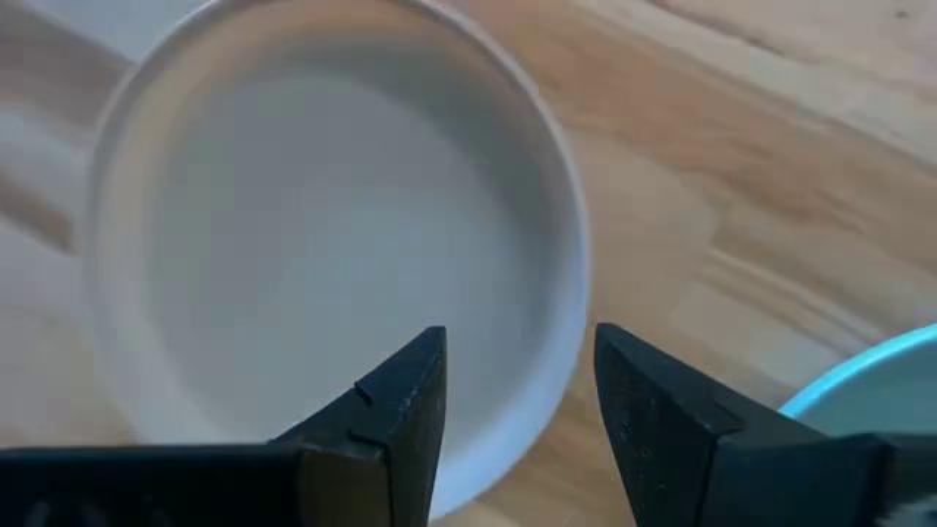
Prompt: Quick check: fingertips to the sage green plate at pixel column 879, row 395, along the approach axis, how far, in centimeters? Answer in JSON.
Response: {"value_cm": 2.0}

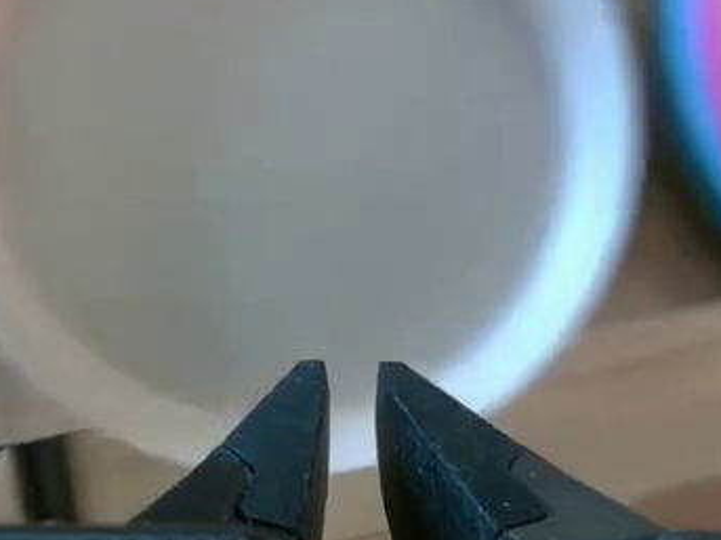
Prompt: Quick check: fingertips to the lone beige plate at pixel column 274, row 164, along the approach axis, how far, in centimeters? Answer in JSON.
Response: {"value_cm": 9.7}

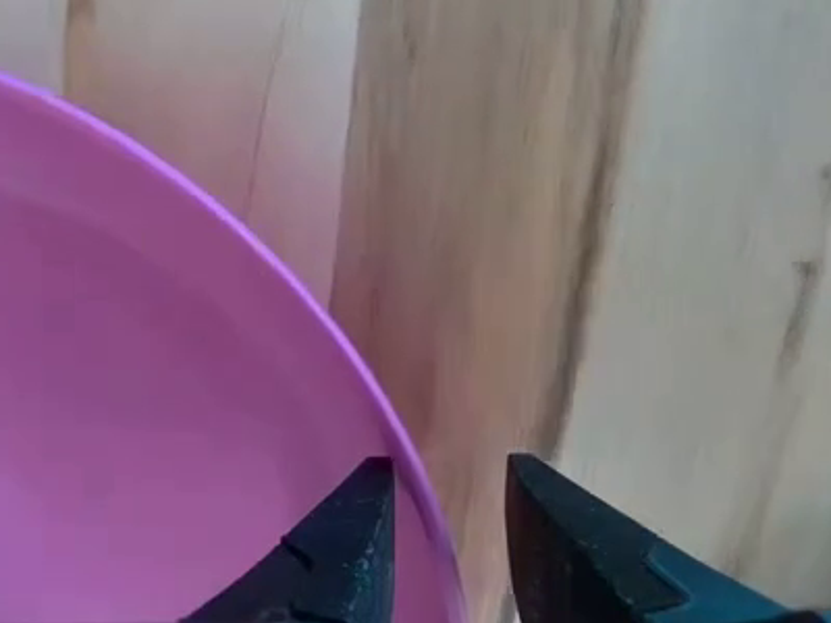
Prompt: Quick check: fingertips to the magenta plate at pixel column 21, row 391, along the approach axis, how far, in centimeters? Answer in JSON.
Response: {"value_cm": 2.1}

